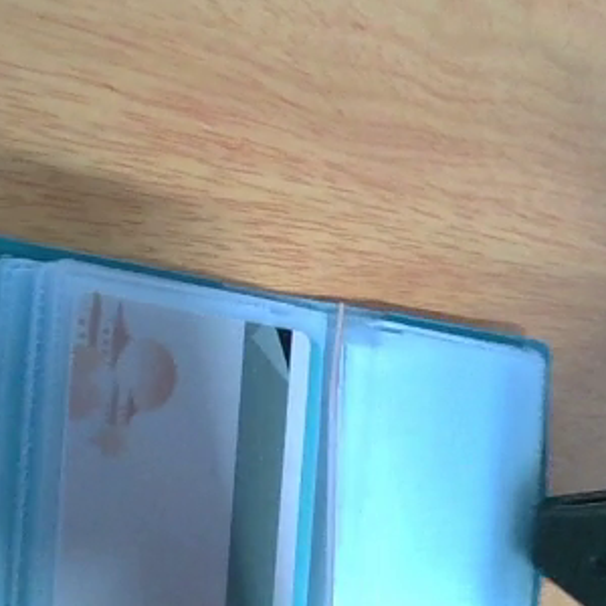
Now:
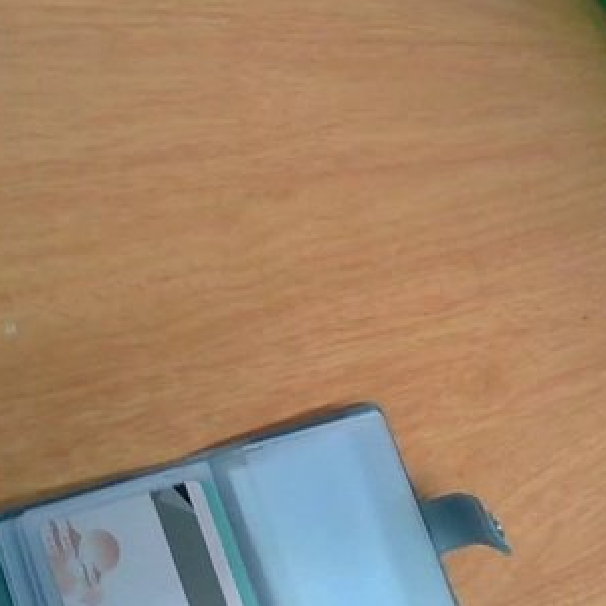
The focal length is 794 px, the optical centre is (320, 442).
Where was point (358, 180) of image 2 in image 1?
[601, 35]
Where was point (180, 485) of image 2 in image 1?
[286, 332]
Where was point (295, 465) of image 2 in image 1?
[432, 369]
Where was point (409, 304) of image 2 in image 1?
[596, 222]
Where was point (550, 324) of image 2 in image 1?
out of view
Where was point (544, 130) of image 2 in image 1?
out of view
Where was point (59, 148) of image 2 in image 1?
out of view
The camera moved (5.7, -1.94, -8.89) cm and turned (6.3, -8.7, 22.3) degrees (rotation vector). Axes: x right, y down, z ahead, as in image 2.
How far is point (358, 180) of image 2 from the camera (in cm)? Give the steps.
Same point in image 1: (601, 35)
Lens distortion: small
With the camera's turn undone = (601, 35) rotated by (-6.3, 8.7, -22.3) degrees = (558, 24)
Disparity in x = 558 - 358 = 200 px
Pixels from centre = 558 - 320 = 238 px
Depth = (focal length × move right - pixels from centre × move ahead) / disparity = (794 × 5.7 - 238 × (-8.89)) / 200 = (4525.8 - (-2115.82)) / 200 = 6641.62 / 200 = 33.2 cm
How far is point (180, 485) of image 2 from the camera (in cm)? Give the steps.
Same point in image 1: (286, 332)
Lens distortion: small
With the camera's turn undone = (286, 332) rotated by (-6.3, 8.7, -22.3) degrees = (381, 416)
Disparity in x = 381 - 180 = 201 px
Pixels from centre = 381 - 320 = 61 px
Depth = (focal length × move right - pixels from centre × move ahead) / disparity = (794 × 5.7 - 61 × (-8.89)) / 201 = (4525.8 - (-542.29)) / 201 = 5068.09 / 201 = 25.2 cm
